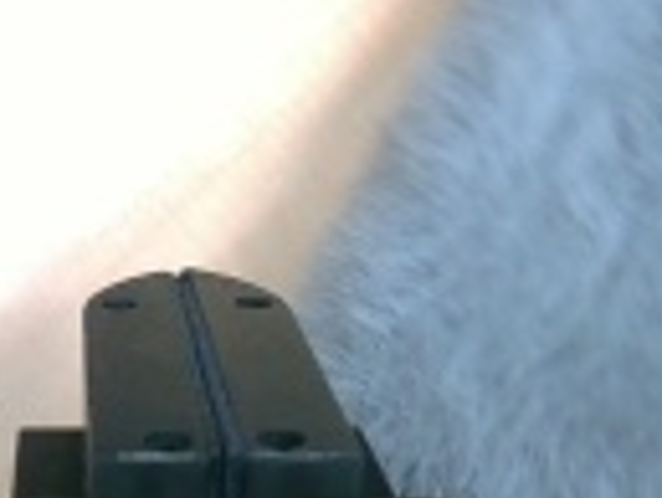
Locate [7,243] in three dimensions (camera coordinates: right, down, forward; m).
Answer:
(-0.037, -0.001, 0.125)

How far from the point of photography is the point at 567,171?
0.440 ft

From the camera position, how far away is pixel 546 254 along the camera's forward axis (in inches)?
5.05

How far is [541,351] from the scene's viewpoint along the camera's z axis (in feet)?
0.400

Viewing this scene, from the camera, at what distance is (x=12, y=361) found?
0.120 m

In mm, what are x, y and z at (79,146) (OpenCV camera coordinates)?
(-30, -12, 131)

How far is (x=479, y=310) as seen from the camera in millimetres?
123

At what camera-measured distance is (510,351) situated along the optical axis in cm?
12.1

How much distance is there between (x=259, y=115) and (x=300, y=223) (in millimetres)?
15

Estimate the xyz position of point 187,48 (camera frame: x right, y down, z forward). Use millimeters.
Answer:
(-18, -24, 140)

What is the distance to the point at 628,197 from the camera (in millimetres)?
133

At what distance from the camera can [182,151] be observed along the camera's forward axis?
0.135 m

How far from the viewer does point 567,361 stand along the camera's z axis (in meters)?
0.122
